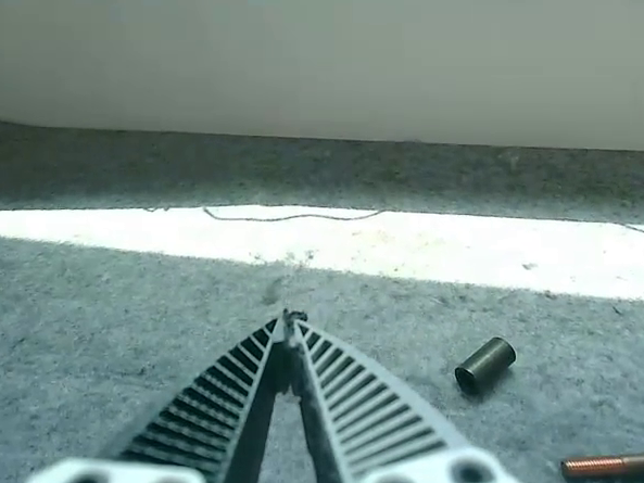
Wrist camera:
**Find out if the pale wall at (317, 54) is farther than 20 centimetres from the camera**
yes

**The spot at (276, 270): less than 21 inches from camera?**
yes

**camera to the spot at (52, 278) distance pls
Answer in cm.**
Close to 35.9 centimetres.

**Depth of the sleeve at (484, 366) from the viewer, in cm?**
Somewhere near 27.8 centimetres.

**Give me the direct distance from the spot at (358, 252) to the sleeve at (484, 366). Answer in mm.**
I'd say 131 millimetres.

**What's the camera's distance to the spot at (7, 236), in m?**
I'd estimate 0.397 metres.

